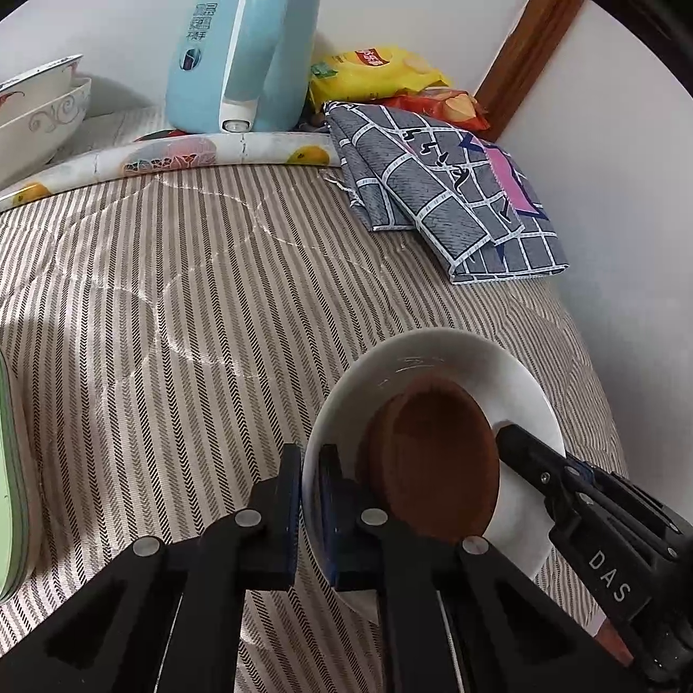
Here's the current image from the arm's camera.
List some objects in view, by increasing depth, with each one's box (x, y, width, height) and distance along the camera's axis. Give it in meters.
1. brown bowl: [358, 369, 141, 174], 0.123 m
2. gray checkered cloth: [325, 102, 243, 181], 0.253 m

